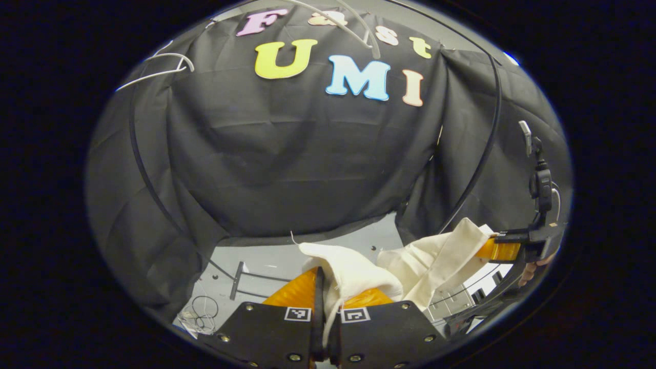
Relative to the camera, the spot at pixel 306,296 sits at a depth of 3.4 in.
